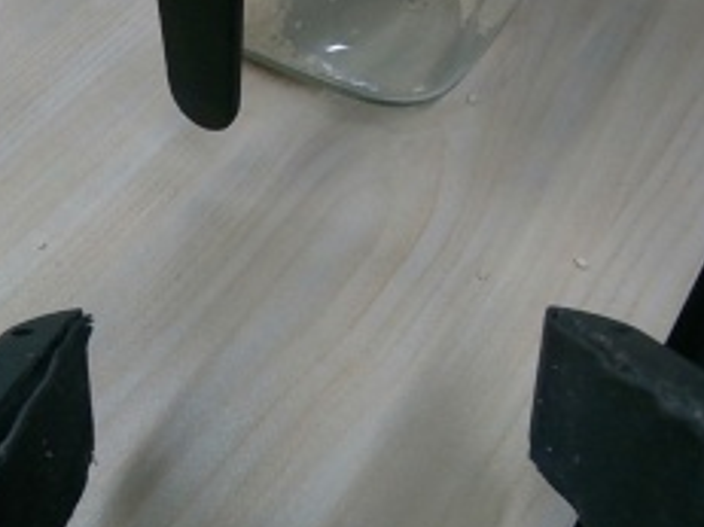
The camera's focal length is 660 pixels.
In terms of distance from the camera, by what margin does the surface at column 89, row 95 exceed the surface at column 239, row 284? [cm] Number only.

2.6

Would you say the surface at column 327, row 257 sits under 6 centimeters away from the camera? Reply YES or NO.

NO

Please report the distance between the lens and the jar at pixel column 379, row 13. [cm] Number only.

17.7

Between the surface at column 257, row 510 and the surface at column 580, row 53, which is nearer the lens?

surface at column 257, row 510

What's the z-distance of the surface at column 284, row 284 from the camera? [cm] Number only.

13.6

Can you tell how far the surface at column 214, row 202 is from the camera? [cm] Number only.

14.5

Find the distance between the jar at pixel column 379, row 13 and the surface at column 580, row 53. [cm] Number only.

5.1

Give an estimate of the distance between the surface at column 239, row 284 and the surface at column 214, row 202. [cm] Number only.

2.2

